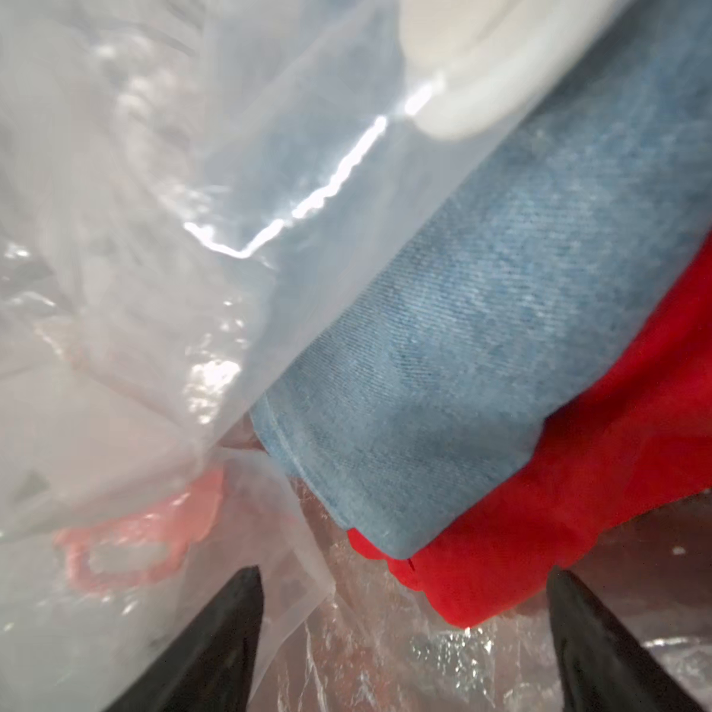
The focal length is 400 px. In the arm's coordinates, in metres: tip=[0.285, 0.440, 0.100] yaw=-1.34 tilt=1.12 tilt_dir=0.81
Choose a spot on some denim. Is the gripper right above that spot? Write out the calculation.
Denim: at (514, 315)
Where the gripper would land: (519, 574)
Gap right in the picture ≈ 0.037 m
Gap up in the picture ≈ 0.053 m
Picture right, in the arm's axes = (cos(yaw), sin(yaw)) = (cos(-1.34), sin(-1.34)) = (0.229, -0.973)
Picture up, in the arm's axes = (-sin(yaw), cos(yaw)) = (0.973, 0.229)
Move = gap right × picture right + gap up × picture up = 0.037 × (0.229, -0.973) + 0.053 × (0.973, 0.229) = (0.060, -0.024) m
New position = tip + move = (0.285, 0.440) + (0.060, -0.024) = (0.345, 0.416) m
Distance to move = √(0.060² + (-0.024)²) = 0.065 m
Lined up (within 0.02 m)? 0.065 ≥ 0.02, so no
